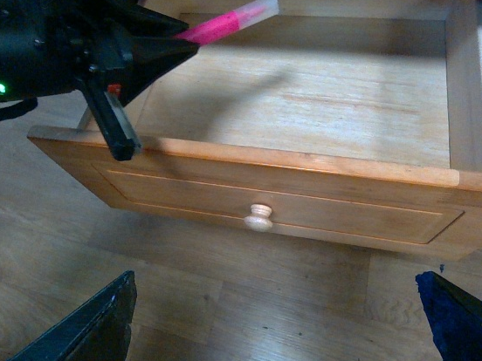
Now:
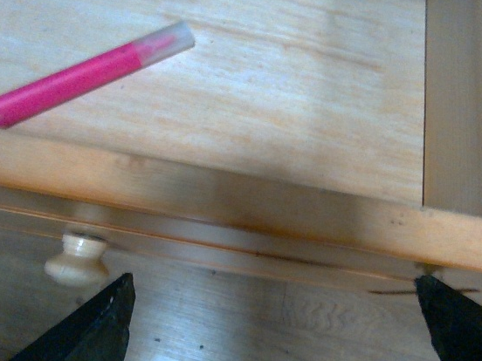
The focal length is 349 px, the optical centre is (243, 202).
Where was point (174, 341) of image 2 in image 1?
[278, 329]
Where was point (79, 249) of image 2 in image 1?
[260, 210]
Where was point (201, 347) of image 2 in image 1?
[300, 334]
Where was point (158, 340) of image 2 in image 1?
[266, 328]
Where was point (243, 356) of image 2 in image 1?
[334, 342]
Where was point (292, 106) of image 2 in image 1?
[362, 139]
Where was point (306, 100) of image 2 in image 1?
[370, 135]
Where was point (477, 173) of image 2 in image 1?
[473, 164]
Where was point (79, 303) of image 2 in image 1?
[206, 299]
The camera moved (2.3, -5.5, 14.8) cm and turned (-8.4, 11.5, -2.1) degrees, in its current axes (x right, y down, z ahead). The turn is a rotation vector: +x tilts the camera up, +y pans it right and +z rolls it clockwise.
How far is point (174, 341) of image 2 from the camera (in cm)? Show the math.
Same point in image 1: (278, 329)
Lens distortion: small
With the camera's turn undone = (278, 329) rotated by (8.4, -11.5, 2.1) degrees = (204, 273)
Shift in y = 273 - 341 = -68 px
Pixels from centre = 273 - 202 = 71 px
Depth = (focal length × move down - pixels from centre × move ahead) / shift = (349 × (-5.5) - 71 × 14.8) / (-68) = (-1919.5 - 1050.8) / (-68) = -2970.3 / (-68) = 43.7 cm
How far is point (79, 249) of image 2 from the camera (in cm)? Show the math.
Same point in image 1: (260, 210)
Lens distortion: small
With the camera's turn undone = (260, 210) rotated by (8.4, -11.5, 2.1) degrees = (190, 158)
Shift in x = 190 - 79 = 111 px
Pixels from centre = 190 - 243 = -53 px
Depth = (focal length × move right - pixels from centre × move ahead) / shift = (349 × 2.3 - (-53) × 14.8) / 111 = (802.7 - (-784.4)) / 111 = 1587.1 / 111 = 14.3 cm
